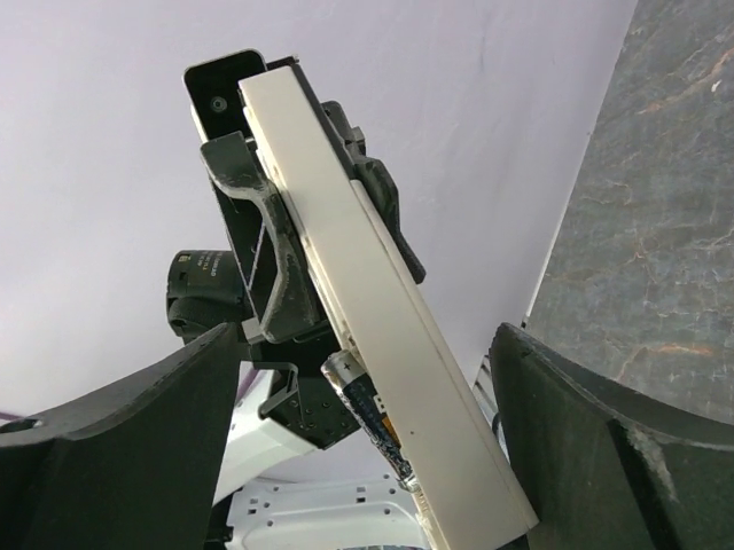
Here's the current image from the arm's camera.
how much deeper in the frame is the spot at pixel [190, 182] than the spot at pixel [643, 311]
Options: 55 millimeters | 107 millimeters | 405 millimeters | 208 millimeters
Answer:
208 millimeters
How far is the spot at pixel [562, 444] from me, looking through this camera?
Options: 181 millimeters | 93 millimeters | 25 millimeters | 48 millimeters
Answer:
93 millimeters
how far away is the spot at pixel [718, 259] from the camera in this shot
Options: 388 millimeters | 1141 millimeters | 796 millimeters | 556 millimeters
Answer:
388 millimeters
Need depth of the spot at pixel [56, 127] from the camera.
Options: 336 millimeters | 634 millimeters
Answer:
634 millimeters
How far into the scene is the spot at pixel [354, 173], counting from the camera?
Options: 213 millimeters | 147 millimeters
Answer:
147 millimeters
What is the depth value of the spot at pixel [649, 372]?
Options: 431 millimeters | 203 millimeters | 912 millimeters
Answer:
431 millimeters
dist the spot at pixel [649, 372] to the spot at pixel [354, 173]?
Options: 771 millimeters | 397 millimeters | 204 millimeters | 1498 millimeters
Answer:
397 millimeters
